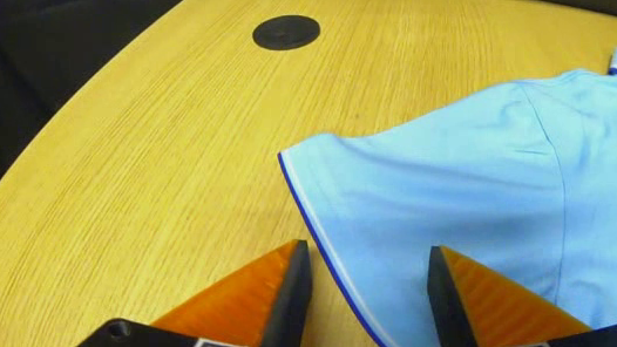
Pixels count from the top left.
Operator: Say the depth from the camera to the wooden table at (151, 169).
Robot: about 204 mm
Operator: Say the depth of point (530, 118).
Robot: about 200 mm
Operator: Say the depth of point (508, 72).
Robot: about 236 mm
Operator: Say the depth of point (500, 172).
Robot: about 179 mm
